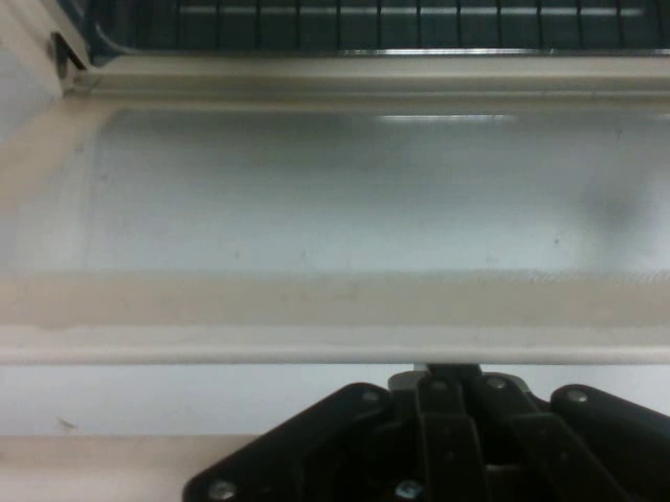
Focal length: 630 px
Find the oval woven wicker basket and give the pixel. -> Oval woven wicker basket not visible
